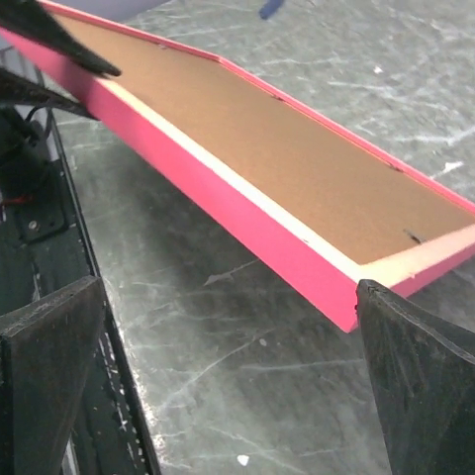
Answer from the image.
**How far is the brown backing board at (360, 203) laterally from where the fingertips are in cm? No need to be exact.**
right: 8 centimeters

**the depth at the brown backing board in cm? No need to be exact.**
27 centimeters

